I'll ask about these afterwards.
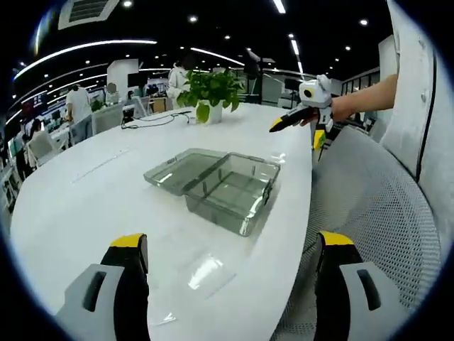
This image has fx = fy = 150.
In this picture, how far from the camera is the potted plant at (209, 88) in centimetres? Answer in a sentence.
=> Along the camera's viewing axis, the potted plant at (209, 88) is 63.8 cm out.
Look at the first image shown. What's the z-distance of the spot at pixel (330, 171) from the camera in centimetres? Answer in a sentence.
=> The depth at the spot at pixel (330, 171) is 29.0 cm.
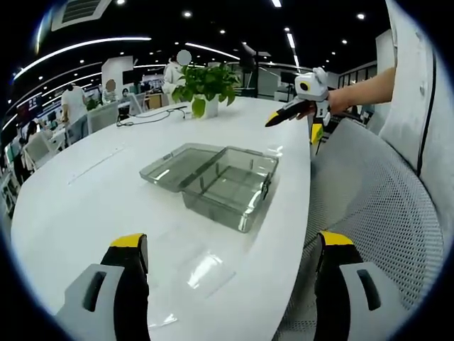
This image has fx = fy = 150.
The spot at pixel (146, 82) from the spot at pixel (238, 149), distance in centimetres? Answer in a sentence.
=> The spot at pixel (146, 82) and the spot at pixel (238, 149) sit about 557.0 cm from each other.
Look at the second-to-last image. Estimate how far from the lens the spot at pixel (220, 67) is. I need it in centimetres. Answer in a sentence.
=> From the look of it, the spot at pixel (220, 67) is 469.8 cm from the camera.
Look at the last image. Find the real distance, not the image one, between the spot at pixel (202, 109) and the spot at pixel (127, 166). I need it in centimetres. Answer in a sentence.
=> The distance of the spot at pixel (202, 109) from the spot at pixel (127, 166) is about 45.9 cm.
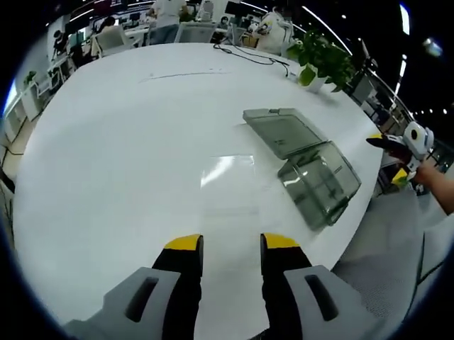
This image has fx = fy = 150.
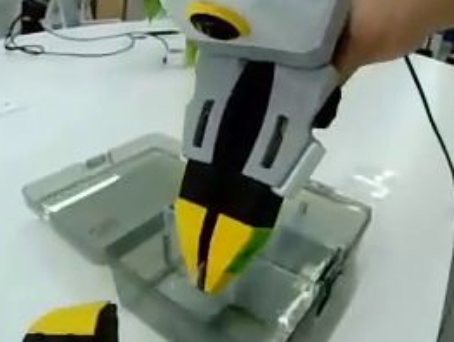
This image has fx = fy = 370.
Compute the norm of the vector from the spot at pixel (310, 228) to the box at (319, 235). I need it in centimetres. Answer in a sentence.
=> distance from the spot at pixel (310, 228) to the box at (319, 235) is roughly 0.9 cm
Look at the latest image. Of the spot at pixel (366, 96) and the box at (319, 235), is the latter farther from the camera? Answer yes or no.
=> No.
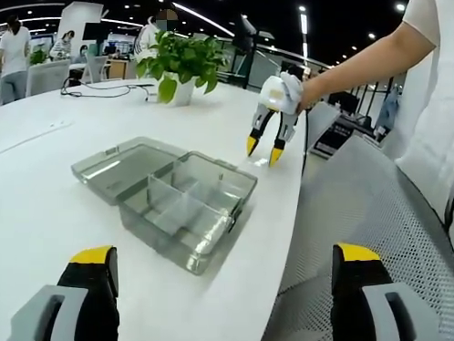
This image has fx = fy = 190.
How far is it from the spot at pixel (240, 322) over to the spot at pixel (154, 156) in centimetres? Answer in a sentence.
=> The direct distance between the spot at pixel (240, 322) and the spot at pixel (154, 156) works out to 27.6 cm.
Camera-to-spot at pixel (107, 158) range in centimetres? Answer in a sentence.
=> Looking through the camera, the spot at pixel (107, 158) is about 26.8 cm away.
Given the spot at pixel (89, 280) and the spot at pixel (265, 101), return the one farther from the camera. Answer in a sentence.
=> Seen from the camera, of the spot at pixel (89, 280) and the spot at pixel (265, 101) the further one is the spot at pixel (265, 101).
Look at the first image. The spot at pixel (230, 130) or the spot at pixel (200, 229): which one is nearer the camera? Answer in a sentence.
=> Of the spot at pixel (230, 130) and the spot at pixel (200, 229), the shallower in depth is the spot at pixel (200, 229).
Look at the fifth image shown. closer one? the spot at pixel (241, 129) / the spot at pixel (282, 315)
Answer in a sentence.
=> Between the spot at pixel (241, 129) and the spot at pixel (282, 315), the lens is nearest to the spot at pixel (282, 315).
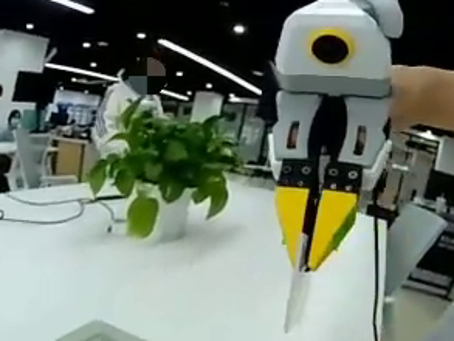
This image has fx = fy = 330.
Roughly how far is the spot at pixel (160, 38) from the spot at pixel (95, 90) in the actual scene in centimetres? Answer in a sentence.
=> The estimated distance from the spot at pixel (95, 90) to the spot at pixel (160, 38) is 155.7 cm.
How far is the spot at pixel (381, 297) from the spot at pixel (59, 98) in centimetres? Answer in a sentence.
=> In the real scene, the spot at pixel (381, 297) and the spot at pixel (59, 98) are separated by 571.7 cm, point to point.
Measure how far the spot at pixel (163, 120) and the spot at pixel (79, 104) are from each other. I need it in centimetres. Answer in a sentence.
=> The Euclidean distance from the spot at pixel (163, 120) to the spot at pixel (79, 104) measures 521.7 cm.
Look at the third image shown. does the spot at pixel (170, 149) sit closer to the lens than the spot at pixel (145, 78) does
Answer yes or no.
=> Yes.
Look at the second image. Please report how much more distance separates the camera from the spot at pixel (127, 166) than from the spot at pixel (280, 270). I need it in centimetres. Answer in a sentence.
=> Along the depth axis, the spot at pixel (127, 166) lies beyond the spot at pixel (280, 270) by 19.0 cm.
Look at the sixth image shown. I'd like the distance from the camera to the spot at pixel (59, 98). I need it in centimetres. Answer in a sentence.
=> The estimated depth of the spot at pixel (59, 98) from the camera is 503.8 cm.
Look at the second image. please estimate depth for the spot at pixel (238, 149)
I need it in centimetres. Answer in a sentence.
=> In camera coordinates, the spot at pixel (238, 149) has a depth of 32.3 cm.
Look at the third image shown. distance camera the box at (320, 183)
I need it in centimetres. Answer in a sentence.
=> In camera coordinates, the box at (320, 183) has a depth of 25.0 cm.
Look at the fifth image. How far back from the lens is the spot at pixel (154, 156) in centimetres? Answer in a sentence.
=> The spot at pixel (154, 156) is at a depth of 31.2 cm.
